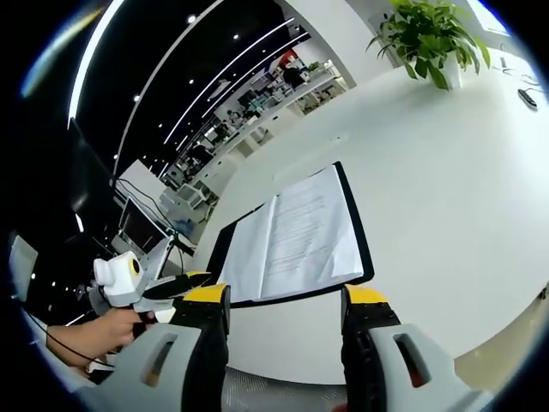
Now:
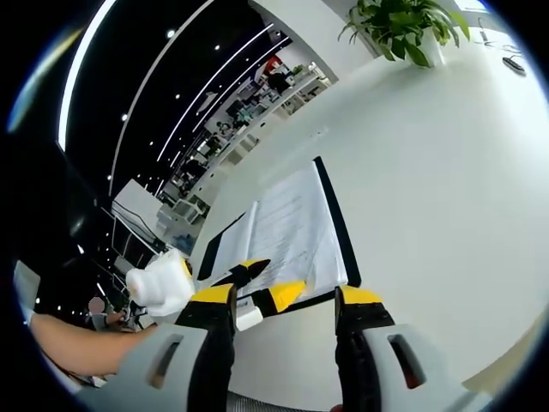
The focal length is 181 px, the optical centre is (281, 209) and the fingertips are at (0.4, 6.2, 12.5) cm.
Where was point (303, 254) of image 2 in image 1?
[323, 247]
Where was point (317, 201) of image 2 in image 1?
[338, 202]
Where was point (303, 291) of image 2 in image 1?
[320, 279]
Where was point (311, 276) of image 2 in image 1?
[329, 266]
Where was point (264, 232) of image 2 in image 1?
[285, 225]
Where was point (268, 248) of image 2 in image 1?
[289, 239]
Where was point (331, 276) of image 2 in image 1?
[348, 268]
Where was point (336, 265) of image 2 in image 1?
[354, 259]
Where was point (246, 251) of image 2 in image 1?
[267, 241]
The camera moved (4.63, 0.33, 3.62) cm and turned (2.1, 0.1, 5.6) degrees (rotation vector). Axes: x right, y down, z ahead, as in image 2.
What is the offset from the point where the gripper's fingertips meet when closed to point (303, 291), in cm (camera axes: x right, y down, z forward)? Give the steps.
Match in image 1: (320, 279)
Lens distortion: too large to triangulate
Estimated depth: about 20.6 cm
Right of the camera: about 2.6 cm
Down from the camera: about 10.0 cm
From the fingertips = (right, down, depth) - fingertips = (2.6, 10.0, 20.6) - (0.4, 6.2, 12.5) = (2.2, 3.8, 8.1) cm
Between the fingers? no
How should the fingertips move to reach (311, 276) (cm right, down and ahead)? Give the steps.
Match in image 1: (329, 266)
Lens distortion: too large to triangulate
Estimated depth: about 21.1 cm
Right of the camera: about 3.6 cm
Down from the camera: about 8.2 cm
From the fingertips = (right, down, depth) - fingertips = (3.6, 8.2, 21.1) - (0.4, 6.2, 12.5) = (3.2, 2.0, 8.6) cm
Between the fingers? no
